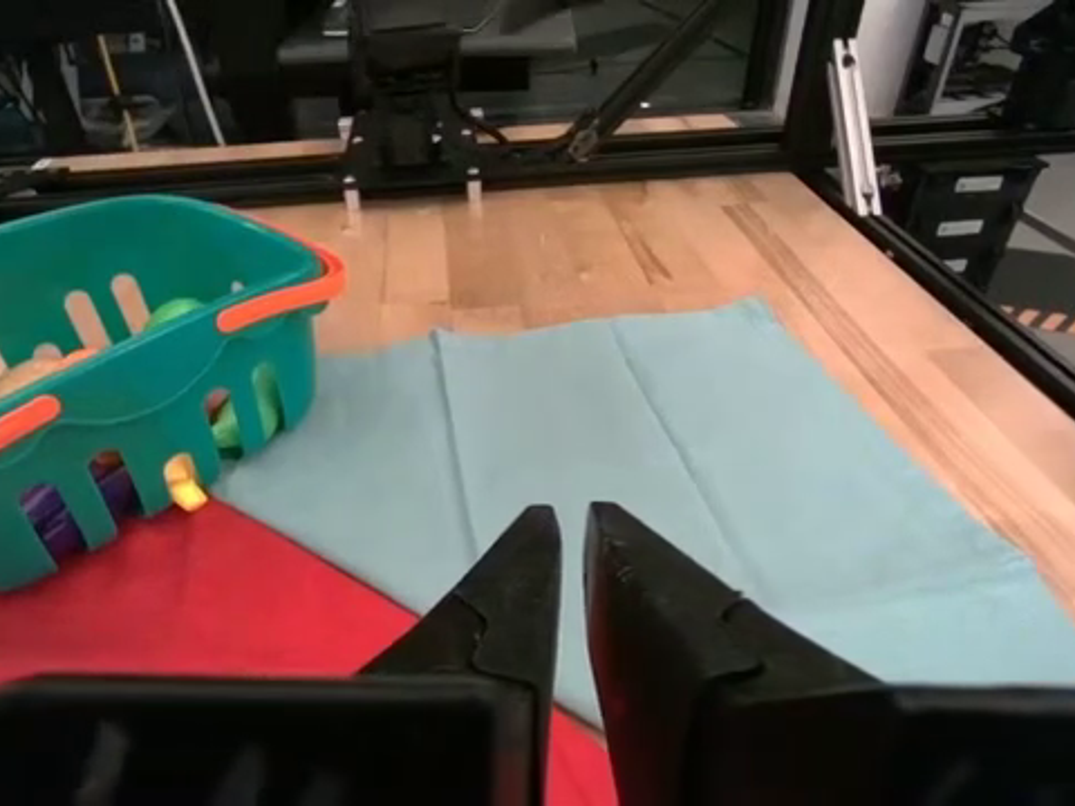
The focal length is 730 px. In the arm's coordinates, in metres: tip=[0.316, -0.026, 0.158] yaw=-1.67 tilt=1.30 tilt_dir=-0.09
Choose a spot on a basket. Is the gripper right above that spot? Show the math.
Basket: at (10, 480)
Going straight down, the gripper lands: below the picture
Error right in the picture ≈ -0.198 m
Error up in the picture ≈ 0.123 m
Picture right, in the arm's axes = (cos(yaw), sin(yaw)) = (cos(-1.67), sin(-1.67)) = (-0.099, -0.995)
Picture up, in the arm's axes = (-sin(yaw), cos(yaw)) = (0.995, -0.099)
Move = error right * picture right + error up * picture up = -0.198 * (-0.099, -0.995) + 0.123 * (0.995, -0.099) = (0.142, 0.185) m
New position = tip + move = (0.316, -0.026) + (0.142, 0.185) = (0.458, 0.159) m
Distance to move = sqrt(0.142^2 + 0.185^2) = 0.233 m
Lined up (within 0.02 m)? 0.233 >= 0.02, so no
